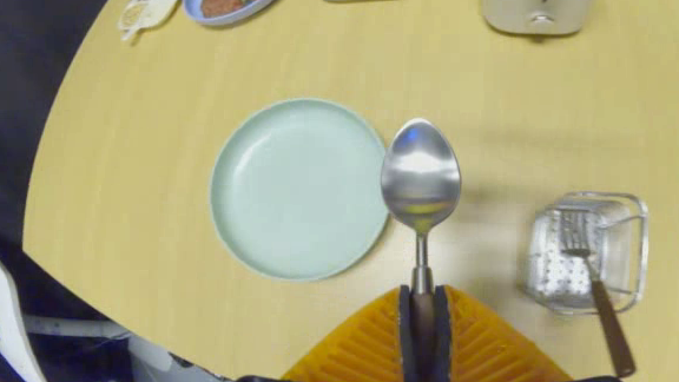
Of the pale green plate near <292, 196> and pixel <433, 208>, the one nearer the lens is pixel <433, 208>.
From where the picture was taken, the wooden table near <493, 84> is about 36.9 cm away.
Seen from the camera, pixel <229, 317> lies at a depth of 40.1 cm.
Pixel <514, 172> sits 34.1 cm from the camera.
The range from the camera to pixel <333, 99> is 42.1 cm.
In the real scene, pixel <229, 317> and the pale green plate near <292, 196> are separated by 18.1 cm, point to point.
